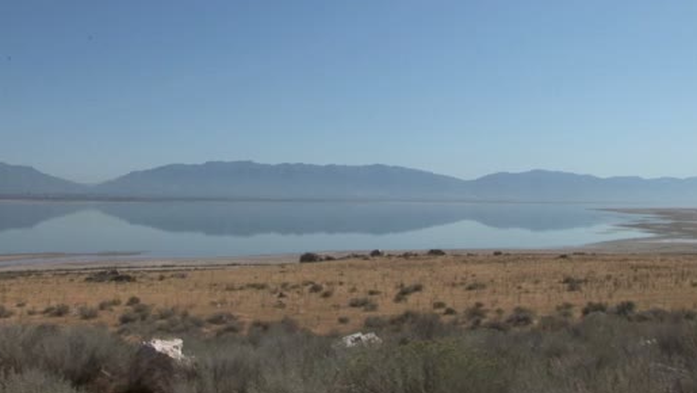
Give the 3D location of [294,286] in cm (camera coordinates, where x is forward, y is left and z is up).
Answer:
(2651, 208, -345)

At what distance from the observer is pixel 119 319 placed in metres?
17.8

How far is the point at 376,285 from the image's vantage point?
26915 millimetres

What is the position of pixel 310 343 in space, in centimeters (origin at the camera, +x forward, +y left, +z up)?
(987, 54, -209)

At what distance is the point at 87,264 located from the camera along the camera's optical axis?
1742 inches

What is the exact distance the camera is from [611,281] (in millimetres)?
26467

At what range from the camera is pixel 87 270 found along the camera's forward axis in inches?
1560

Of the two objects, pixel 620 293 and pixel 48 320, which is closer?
pixel 48 320

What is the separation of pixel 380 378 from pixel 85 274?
3343 centimetres

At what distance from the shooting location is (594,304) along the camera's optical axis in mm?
18930

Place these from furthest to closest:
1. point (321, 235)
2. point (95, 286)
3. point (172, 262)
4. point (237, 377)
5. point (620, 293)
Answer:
point (321, 235), point (172, 262), point (95, 286), point (620, 293), point (237, 377)

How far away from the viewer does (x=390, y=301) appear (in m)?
22.0

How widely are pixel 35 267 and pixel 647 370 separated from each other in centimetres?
4240

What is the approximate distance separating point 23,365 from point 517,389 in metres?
5.76

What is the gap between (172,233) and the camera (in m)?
75.1

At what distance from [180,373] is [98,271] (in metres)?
31.9

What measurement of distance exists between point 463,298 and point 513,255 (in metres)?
23.7

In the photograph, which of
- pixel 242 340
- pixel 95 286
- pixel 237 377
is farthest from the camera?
pixel 95 286

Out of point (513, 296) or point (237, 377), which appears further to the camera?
point (513, 296)

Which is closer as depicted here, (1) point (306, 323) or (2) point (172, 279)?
(1) point (306, 323)

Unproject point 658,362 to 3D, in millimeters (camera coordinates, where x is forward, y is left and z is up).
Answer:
(7525, -3308, -1773)

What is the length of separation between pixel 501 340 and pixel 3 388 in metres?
6.41

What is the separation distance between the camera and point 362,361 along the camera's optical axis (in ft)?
19.2
